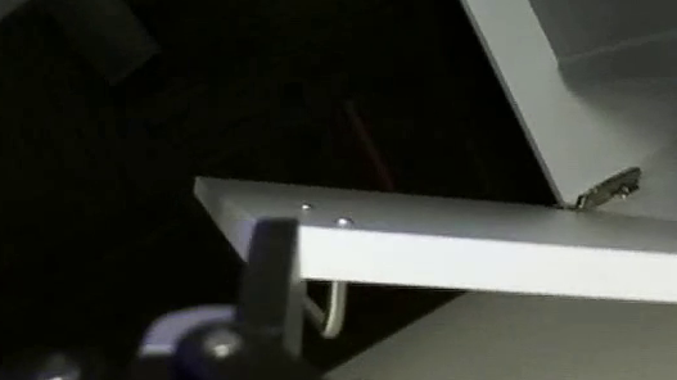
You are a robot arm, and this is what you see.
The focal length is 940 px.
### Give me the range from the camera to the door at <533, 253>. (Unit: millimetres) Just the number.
358

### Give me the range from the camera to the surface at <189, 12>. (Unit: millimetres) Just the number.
1160

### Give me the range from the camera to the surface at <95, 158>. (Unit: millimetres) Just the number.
1139

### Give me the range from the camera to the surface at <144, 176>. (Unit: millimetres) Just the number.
1154

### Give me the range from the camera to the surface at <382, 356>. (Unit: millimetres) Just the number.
1128

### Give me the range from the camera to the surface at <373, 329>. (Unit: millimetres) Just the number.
1208

